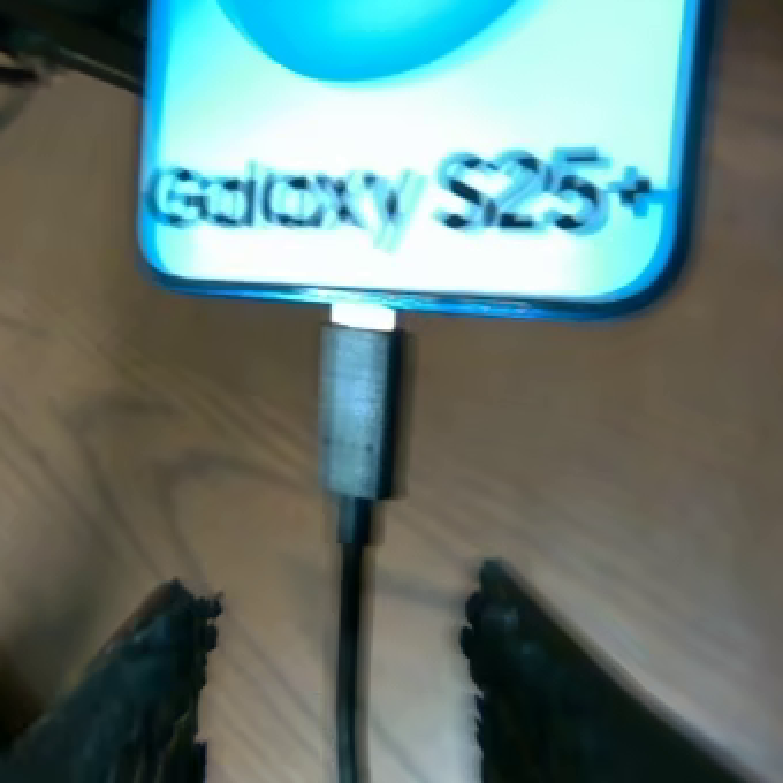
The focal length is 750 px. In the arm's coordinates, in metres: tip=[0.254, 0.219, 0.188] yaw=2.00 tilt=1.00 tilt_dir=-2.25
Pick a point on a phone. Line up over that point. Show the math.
Phone: at (422, 111)
Going straight down, the gripper lands at: (655, 681)
Gap right in the picture: about 0.030 m, after correcting for the viewing angle (in raw pixels, the point is left of the landing spot)
Gap up in the picture: about 0.058 m
Picture right, in the arm's axes = (cos(yaw), sin(yaw)) = (cos(2.00), sin(2.00)) = (-0.416, 0.909)
Picture up, in the arm's axes = (-sin(yaw), cos(yaw)) = (-0.909, -0.416)
Move = gap right * picture right + gap up * picture up = 0.030 * (-0.416, 0.909) + 0.058 * (-0.909, -0.416) = (-0.065, 0.003) m
Goal = tip + move = (0.254, 0.219) + (-0.065, 0.003) = (0.189, 0.222) m
Length of the move = sqrt((-0.065)^2 + 0.003^2) = 0.065 m
Lined up before the move (within 0.02 m)? 0.065 >= 0.02, so no
